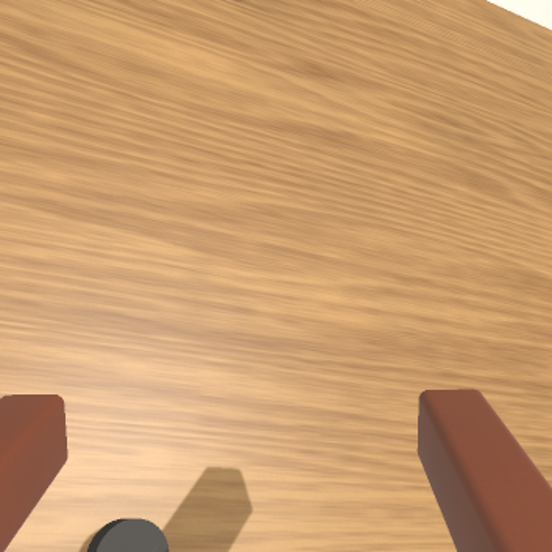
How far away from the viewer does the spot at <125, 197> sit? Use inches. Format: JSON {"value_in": 8.6}
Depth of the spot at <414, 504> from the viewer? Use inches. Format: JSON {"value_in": 8.9}
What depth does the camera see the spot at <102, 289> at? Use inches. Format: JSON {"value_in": 8.0}
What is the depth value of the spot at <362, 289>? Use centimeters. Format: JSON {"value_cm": 24.8}
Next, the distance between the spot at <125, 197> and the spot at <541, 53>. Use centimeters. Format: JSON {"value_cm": 28.7}
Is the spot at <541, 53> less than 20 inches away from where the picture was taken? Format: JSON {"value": true}
